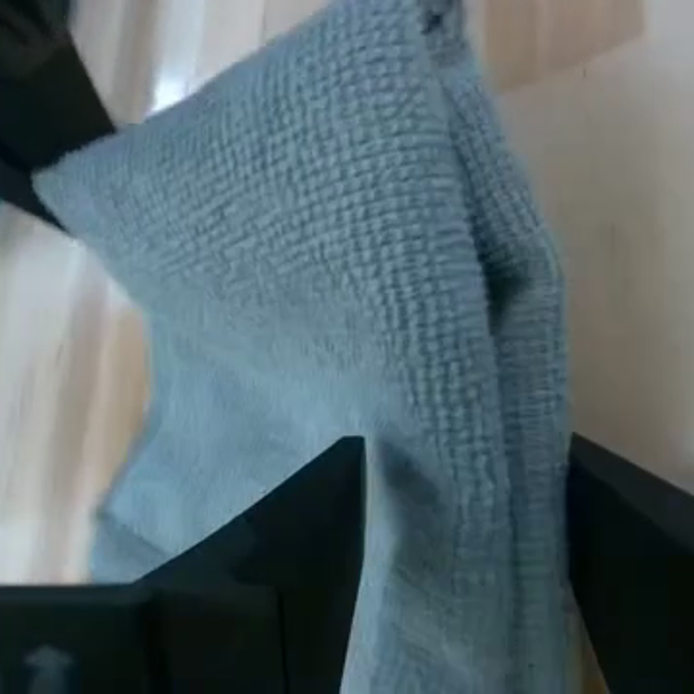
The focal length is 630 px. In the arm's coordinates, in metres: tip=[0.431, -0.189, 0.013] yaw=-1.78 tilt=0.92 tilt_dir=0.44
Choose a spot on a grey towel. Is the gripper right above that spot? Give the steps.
Grey towel: at (305, 218)
Where the gripper would land: (452, 462)
Offset right in the image ~ -0.004 m
Offset up in the image ~ 0.034 m
Image right, in the arm's axes = (cos(yaw), sin(yaw)) = (cos(-1.78), sin(-1.78)) = (-0.208, -0.978)
Image up, in the arm's axes = (-sin(yaw), cos(yaw)) = (0.978, -0.208)
Move = offset right * image right + offset up * image up = -0.004 * (-0.208, -0.978) + 0.034 * (0.978, -0.208) = (0.034, -0.003) m
Goal = tip + move = (0.431, -0.189) + (0.034, -0.003) = (0.465, -0.192) m
Distance to move = sqrt(0.034**2 + (-0.003)**2) = 0.034 m
Lined up (within 0.02 m)? 0.034 >= 0.02, so no
